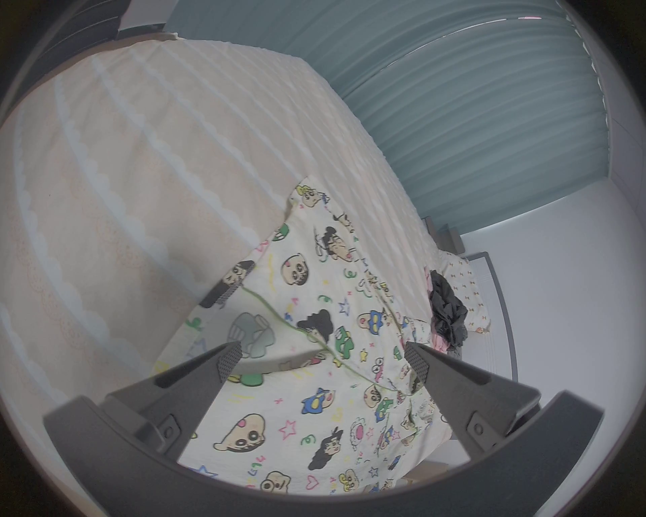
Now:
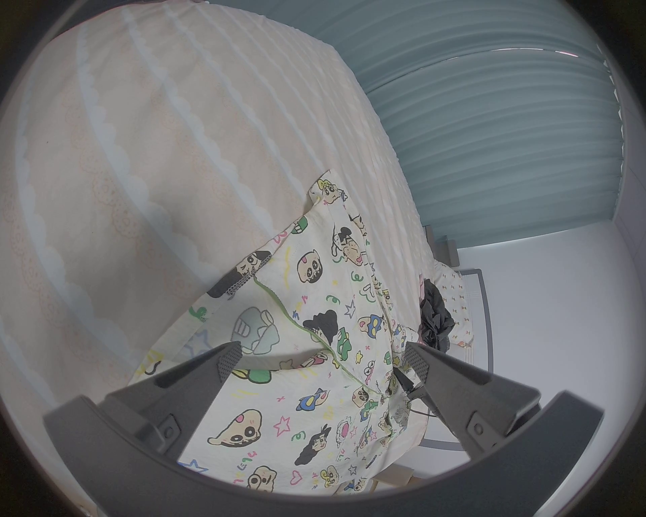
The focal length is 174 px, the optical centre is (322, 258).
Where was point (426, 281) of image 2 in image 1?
[432, 272]
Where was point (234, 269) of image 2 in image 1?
[221, 280]
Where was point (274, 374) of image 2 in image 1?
[266, 376]
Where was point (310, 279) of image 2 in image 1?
[297, 281]
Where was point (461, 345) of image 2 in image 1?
[479, 331]
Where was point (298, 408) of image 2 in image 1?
[303, 411]
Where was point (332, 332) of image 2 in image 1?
[328, 330]
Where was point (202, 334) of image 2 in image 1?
[200, 342]
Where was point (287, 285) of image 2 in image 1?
[274, 289]
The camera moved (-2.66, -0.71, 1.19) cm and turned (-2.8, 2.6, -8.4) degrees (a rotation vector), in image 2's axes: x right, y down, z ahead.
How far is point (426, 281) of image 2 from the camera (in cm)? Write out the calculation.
Match in image 1: (432, 272)
Lens distortion: too large to triangulate
Depth by eye ≈ 86.1 cm
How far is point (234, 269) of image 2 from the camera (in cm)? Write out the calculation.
Match in image 1: (221, 280)
Lens distortion: too large to triangulate
Depth by eye ≈ 13.1 cm
